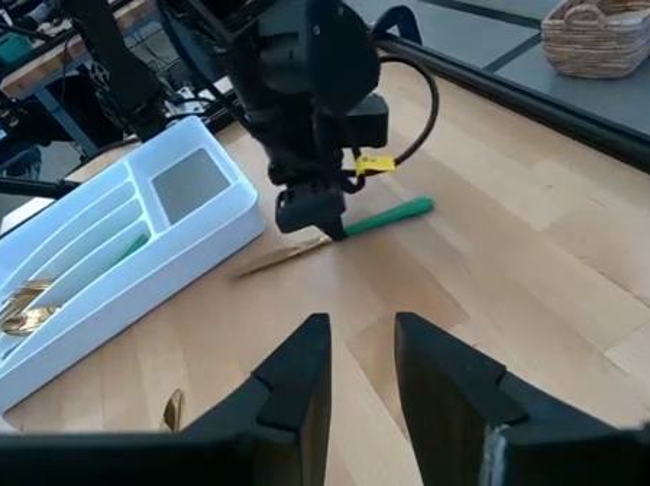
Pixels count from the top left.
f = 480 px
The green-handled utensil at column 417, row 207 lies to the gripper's right.
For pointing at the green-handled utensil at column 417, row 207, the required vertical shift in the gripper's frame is down.
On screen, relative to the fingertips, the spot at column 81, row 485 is lower.
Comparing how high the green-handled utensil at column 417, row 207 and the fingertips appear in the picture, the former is higher.
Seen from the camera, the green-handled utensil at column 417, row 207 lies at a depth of 462 mm.
